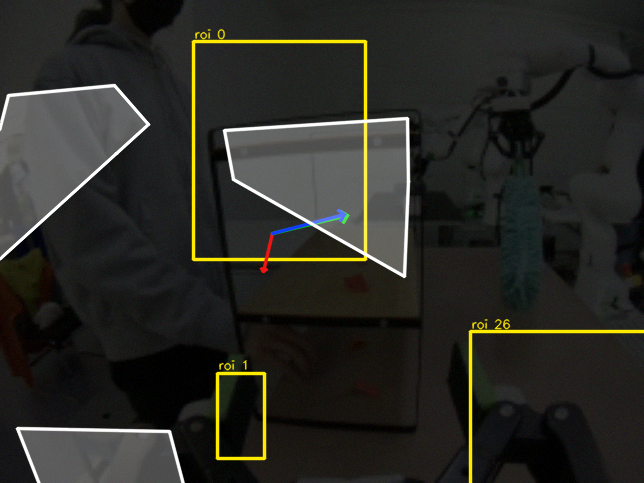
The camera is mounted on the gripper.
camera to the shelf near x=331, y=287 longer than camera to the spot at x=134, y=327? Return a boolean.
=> False
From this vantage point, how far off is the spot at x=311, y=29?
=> Approximately 126.3 inches
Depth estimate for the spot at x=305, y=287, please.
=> Approximately 17.6 inches
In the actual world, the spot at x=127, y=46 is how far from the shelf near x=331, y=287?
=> Approximately 20.9 inches
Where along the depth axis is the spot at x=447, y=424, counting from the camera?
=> Approximately 15.8 inches
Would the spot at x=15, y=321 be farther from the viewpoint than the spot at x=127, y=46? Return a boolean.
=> True
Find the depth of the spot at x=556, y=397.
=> Approximately 15.8 inches
